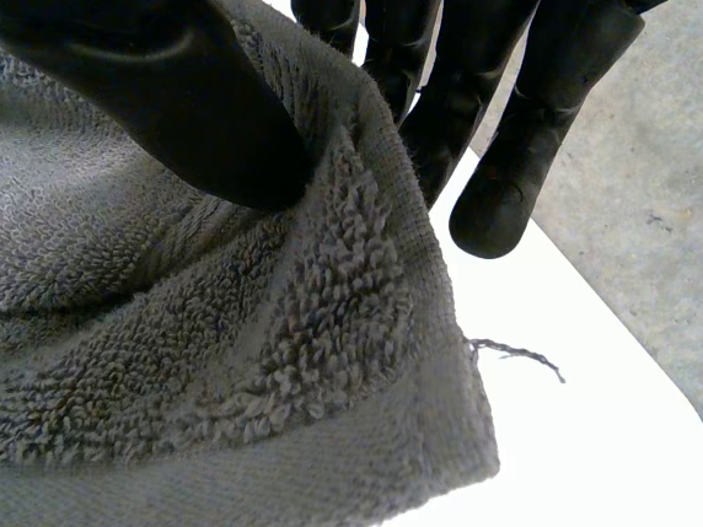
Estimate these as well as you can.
Q: From the camera, how far is the point at x=701, y=101? I need it in inches. Roughly is fine. Just the number.
A: 20
Q: Measure how far the point at x=685, y=54 and the point at x=701, y=101 are from each other. I need it in inches. Roughly is fine. Just the number.
A: 2
Q: What's the z-distance of the point at x=685, y=54 from the camera? I need it in inches. Roughly is fine. Just the number.
A: 20
Q: Estimate the distance from the camera to the point at x=620, y=318. I need it in inches. Roughly is fine. Just the number.
A: 25
Q: Guess how far the point at x=675, y=478 is from the lens. I need it in inches. Roughly is fine. Just the number.
A: 20
Q: Distance, the point at x=675, y=478 to the point at x=620, y=318? I need it in inches. Roughly is fine. Just the number.
A: 8
Q: What's the z-distance of the point at x=524, y=278 from the camera? I need it in inches. Roughly is fine. Just the number.
A: 22
